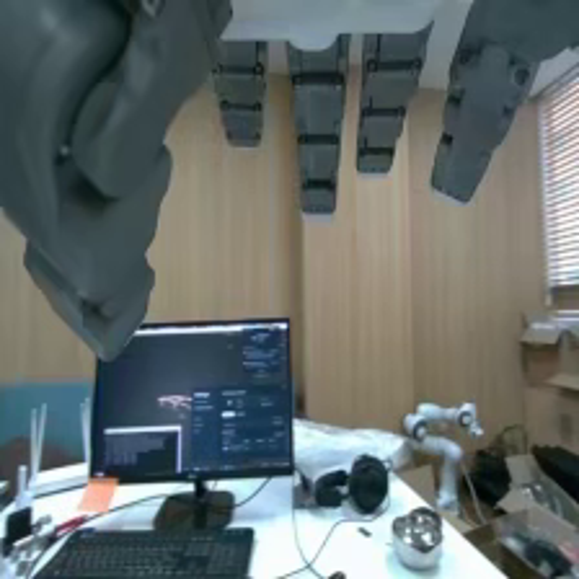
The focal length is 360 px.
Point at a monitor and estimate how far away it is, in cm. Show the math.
Location: (182, 401)
Endpoints: (94, 405), (292, 397)
Apparent size = sqrt((292 - 94)^2 + (405 - 397)^2) = 198 px
Actual size ≈ 55.0 cm
Distance from the camera = focal length * actual size / apparent size = 360 * 55.0 / 198 = 100.0 cm
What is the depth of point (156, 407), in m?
0.978
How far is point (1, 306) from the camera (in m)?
2.432
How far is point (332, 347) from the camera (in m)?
2.585
